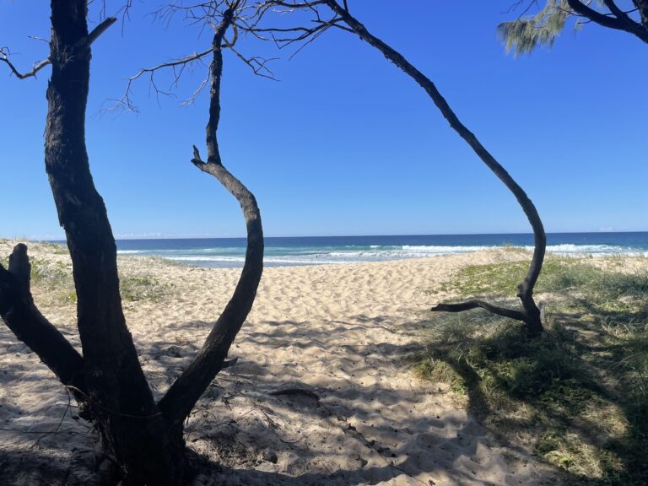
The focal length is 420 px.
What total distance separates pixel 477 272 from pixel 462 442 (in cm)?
723

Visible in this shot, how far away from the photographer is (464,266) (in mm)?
11484

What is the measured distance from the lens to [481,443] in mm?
3051

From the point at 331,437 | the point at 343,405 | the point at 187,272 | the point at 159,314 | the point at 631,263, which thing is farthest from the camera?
the point at 187,272

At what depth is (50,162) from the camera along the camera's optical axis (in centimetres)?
206

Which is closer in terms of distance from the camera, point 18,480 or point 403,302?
point 18,480

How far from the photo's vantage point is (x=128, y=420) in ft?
6.77

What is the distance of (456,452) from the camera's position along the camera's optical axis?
2.96 meters

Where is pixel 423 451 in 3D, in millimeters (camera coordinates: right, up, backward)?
(689, -1451, -2938)

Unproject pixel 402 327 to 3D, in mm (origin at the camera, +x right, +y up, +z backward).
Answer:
(1034, -1111, -5539)

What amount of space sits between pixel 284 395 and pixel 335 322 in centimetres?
236

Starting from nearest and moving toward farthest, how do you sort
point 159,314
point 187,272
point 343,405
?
point 343,405
point 159,314
point 187,272

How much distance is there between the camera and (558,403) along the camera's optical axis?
3316 millimetres

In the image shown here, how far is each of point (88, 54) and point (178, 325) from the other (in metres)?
4.31

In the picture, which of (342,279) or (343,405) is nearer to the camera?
(343,405)

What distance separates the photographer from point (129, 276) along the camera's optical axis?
9.47m

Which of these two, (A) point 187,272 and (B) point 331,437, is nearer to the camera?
(B) point 331,437

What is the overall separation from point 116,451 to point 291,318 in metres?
4.23

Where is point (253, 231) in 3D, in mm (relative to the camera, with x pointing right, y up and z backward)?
(-395, 64, -2367)

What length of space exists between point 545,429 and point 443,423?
72 cm

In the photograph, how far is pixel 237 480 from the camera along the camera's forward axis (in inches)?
95.6

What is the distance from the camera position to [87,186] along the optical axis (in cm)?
205

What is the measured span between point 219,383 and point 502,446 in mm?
2294
